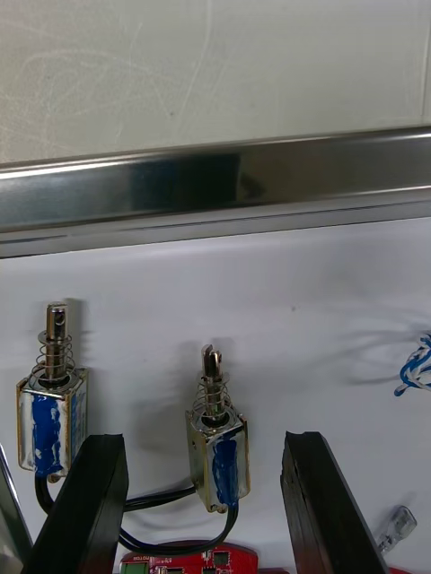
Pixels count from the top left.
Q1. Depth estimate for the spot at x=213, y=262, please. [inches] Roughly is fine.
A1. 4

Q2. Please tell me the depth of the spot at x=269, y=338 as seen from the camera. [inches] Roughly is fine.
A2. 4

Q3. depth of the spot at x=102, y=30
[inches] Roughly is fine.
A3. 3

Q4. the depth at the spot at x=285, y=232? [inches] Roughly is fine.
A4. 4

